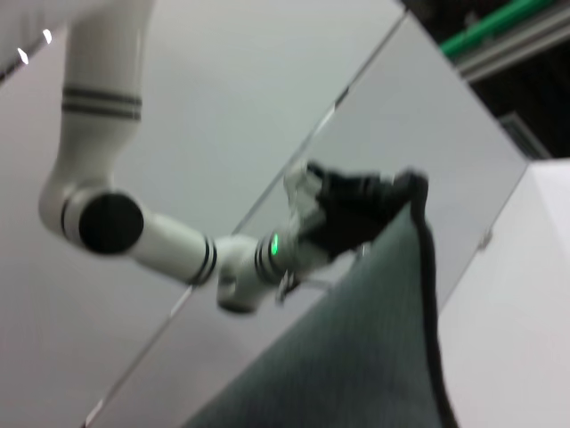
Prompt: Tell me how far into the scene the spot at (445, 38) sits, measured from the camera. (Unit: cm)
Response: 264.2 cm

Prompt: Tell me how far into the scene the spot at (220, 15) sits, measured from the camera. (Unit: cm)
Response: 84.3 cm

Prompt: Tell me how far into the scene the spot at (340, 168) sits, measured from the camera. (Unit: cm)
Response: 92.4 cm

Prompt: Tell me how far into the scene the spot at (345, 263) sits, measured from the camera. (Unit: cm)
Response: 91.1 cm

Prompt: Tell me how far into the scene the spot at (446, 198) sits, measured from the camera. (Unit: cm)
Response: 102.3 cm

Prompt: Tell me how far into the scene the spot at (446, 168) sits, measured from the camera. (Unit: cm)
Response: 102.6 cm

